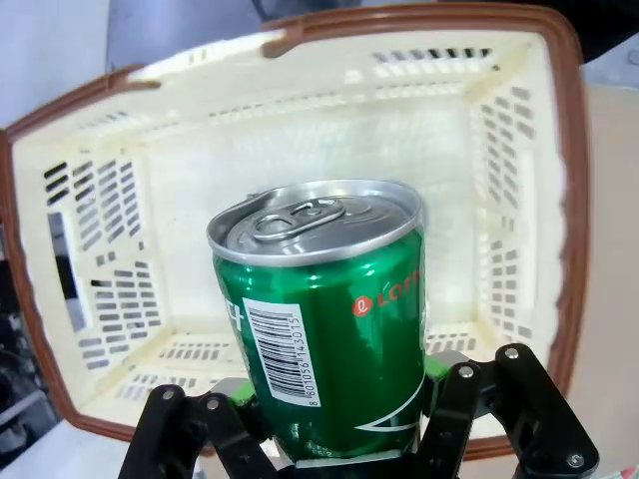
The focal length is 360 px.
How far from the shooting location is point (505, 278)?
263mm

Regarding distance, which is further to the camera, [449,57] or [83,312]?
[83,312]

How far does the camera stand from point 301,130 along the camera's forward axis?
35.6 cm

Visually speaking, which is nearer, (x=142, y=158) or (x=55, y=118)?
(x=55, y=118)

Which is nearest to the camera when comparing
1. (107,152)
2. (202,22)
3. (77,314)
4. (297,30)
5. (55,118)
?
(297,30)

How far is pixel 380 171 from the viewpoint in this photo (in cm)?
35.1

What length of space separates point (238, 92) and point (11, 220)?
208 mm

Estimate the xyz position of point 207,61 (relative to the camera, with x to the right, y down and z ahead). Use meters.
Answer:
(-0.059, -0.097, 0.167)

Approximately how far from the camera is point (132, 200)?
370 mm

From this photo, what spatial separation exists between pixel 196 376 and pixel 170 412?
0.797ft

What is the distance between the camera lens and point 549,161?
162 millimetres

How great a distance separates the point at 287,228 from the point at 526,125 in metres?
0.177

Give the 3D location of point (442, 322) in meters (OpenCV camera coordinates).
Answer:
(0.132, 0.084, 0.368)

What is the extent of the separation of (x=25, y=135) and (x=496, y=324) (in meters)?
0.424

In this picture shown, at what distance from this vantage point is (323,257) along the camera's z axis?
0.080m

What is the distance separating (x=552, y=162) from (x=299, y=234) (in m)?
0.148

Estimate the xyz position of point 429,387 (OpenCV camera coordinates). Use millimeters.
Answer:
(37, 48, 113)

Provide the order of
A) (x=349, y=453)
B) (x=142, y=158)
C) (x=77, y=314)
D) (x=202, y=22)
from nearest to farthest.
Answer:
(x=349, y=453) < (x=77, y=314) < (x=142, y=158) < (x=202, y=22)

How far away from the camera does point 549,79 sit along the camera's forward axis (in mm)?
140

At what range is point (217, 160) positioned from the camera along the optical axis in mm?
377

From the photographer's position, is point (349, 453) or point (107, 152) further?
point (107, 152)

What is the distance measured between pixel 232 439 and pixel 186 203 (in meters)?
0.345

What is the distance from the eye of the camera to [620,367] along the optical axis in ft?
1.119
